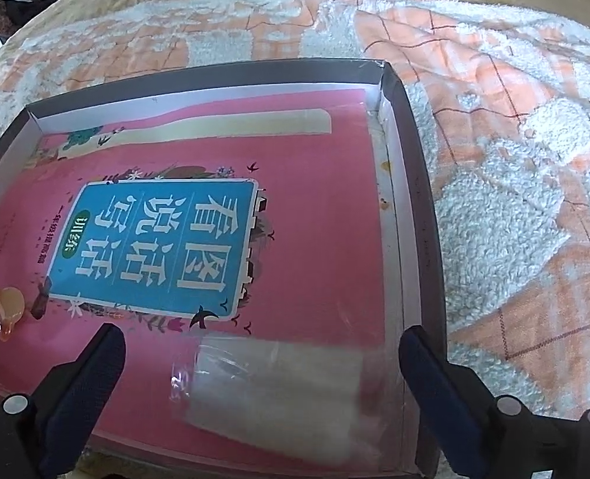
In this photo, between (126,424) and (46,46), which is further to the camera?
(46,46)

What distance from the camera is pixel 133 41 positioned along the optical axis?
0.357m

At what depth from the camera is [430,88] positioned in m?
0.232

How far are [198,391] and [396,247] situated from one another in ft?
0.373

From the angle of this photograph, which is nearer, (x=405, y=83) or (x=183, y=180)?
(x=183, y=180)

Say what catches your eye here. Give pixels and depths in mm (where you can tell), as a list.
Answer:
- clear plastic bag (278, 391)
- tray (412, 174): 168 mm

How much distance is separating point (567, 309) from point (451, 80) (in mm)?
185

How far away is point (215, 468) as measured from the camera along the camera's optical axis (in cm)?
9.9

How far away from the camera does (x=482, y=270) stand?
0.159 m

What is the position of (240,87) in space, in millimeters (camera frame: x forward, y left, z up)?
(234, 37, 106)

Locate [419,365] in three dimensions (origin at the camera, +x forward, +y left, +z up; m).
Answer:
(0.097, -0.037, -0.037)

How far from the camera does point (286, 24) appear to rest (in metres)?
0.324

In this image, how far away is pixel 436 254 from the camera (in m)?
0.132

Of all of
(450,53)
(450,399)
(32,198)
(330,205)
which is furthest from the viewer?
(450,53)

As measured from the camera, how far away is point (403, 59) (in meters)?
0.244

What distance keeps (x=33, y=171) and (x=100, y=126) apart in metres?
0.070

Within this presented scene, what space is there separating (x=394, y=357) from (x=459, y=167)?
117 millimetres

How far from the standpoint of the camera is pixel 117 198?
0.205 meters
